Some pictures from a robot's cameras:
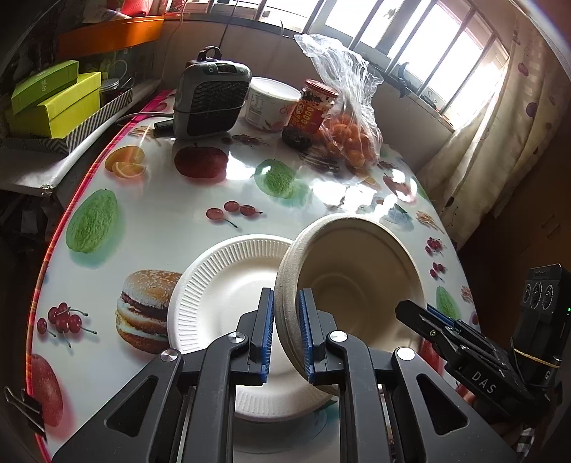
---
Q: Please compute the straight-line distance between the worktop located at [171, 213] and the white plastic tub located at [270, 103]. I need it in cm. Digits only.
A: 27.4
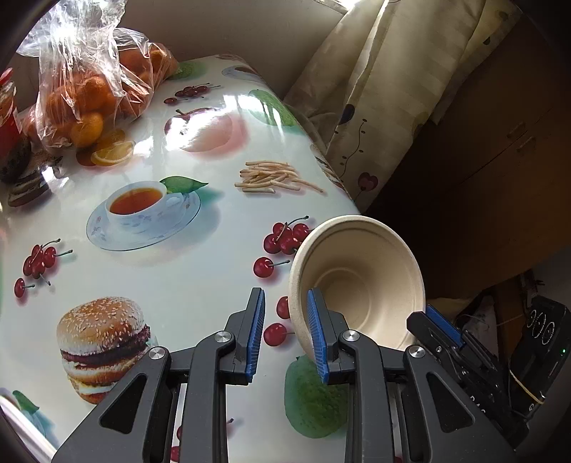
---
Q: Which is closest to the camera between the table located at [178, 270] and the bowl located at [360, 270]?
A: table
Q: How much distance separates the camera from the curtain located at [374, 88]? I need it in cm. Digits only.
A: 28.1
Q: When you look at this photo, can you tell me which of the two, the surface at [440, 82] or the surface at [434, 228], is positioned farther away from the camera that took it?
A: surface at [434, 228]
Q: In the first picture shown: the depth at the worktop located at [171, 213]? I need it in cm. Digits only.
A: 23.1
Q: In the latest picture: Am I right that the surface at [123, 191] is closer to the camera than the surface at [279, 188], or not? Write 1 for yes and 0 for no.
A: 1
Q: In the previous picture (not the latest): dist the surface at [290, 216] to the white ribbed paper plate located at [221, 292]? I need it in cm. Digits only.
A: 14.8
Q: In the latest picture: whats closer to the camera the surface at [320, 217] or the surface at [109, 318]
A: surface at [109, 318]
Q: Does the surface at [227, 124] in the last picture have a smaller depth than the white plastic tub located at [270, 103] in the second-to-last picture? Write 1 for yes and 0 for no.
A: 1
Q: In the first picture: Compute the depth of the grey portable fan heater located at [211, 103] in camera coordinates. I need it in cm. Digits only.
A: 26.4
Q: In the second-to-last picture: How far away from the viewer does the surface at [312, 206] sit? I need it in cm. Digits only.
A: 32.1
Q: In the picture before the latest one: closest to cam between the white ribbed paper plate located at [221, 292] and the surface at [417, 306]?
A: surface at [417, 306]
